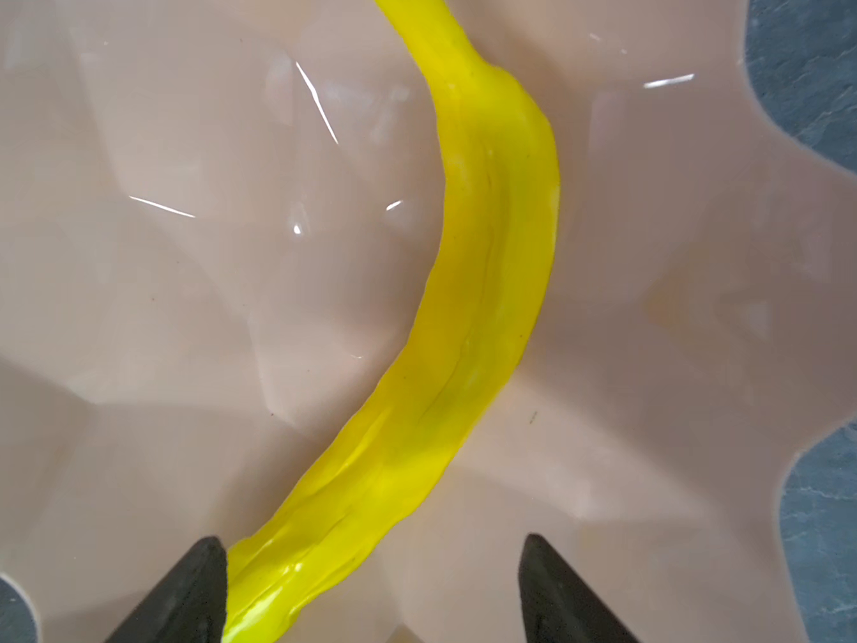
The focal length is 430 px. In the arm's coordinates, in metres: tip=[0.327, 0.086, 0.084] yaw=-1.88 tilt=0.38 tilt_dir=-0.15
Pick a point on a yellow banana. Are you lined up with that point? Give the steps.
Yellow banana: at (376, 473)
Spot straight below the gripper: (384, 478)
Gap right in the image ≈ -0.003 m
Gap up in the image ≈ 0.001 m
Image right, in the arm's axes = (cos(yaw), sin(yaw)) = (cos(-1.88), sin(-1.88)) = (-0.304, -0.953)
Image up, in the arm's axes = (-sin(yaw), cos(yaw)) = (0.953, -0.304)
Move = gap right × image right + gap up × image up = -0.003 × (-0.304, -0.953) + 0.001 × (0.953, -0.304) = (0.002, 0.003) m
Target = tip + move = (0.327, 0.086) + (0.002, 0.003) = (0.329, 0.089) m
Distance to move = √(0.002² + 0.003²) = 0.004 m
Lined up (within 0.02 m)? 0.004 < 0.02, so yes
